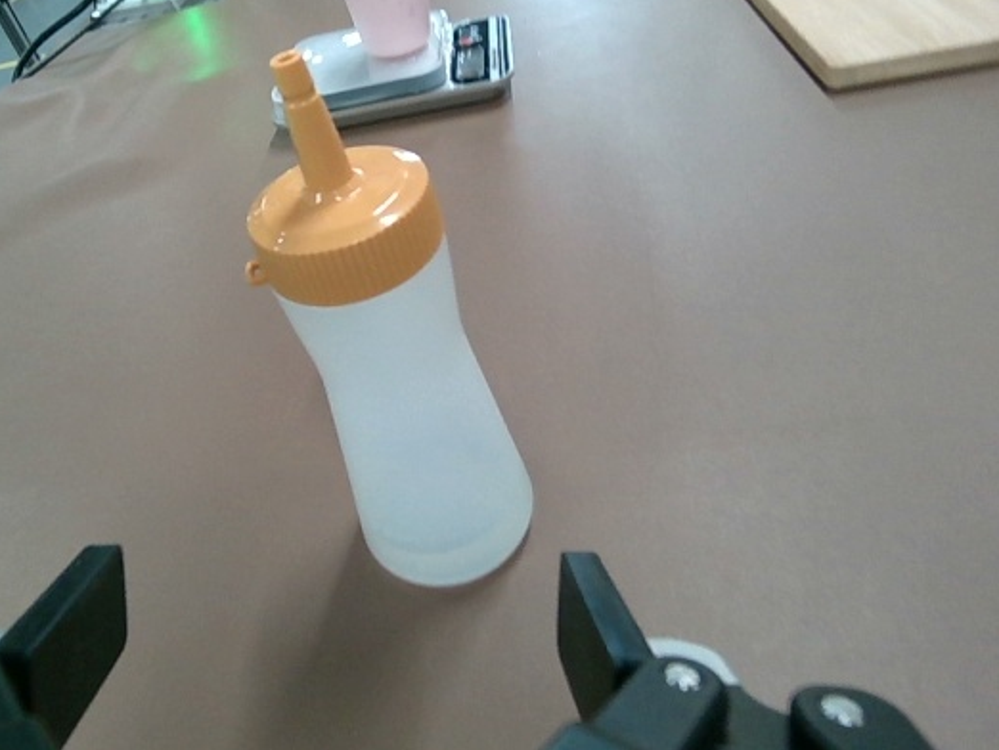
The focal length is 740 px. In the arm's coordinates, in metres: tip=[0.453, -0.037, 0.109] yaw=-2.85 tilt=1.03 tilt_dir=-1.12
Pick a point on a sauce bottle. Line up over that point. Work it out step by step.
Sauce bottle: at (393, 389)
Spot straight below the gripper: below the image
Offset right in the image ≈ 0.008 m
Offset up in the image ≈ 0.061 m
Image right, in the arm's axes = (cos(yaw), sin(yaw)) = (cos(-2.85), sin(-2.85)) = (-0.958, -0.287)
Image up, in the arm's axes = (-sin(yaw), cos(yaw)) = (0.287, -0.958)
Move = offset right × image right + offset up × image up = 0.008 × (-0.958, -0.287) + 0.061 × (0.287, -0.958) = (0.010, -0.061) m
Target = tip + move = (0.453, -0.037) + (0.010, -0.061) = (0.463, -0.098) m
Distance to move = √(0.010² + (-0.061)²) = 0.062 m
Lined up before the move (within 0.02 m)? 0.062 ≥ 0.02, so no
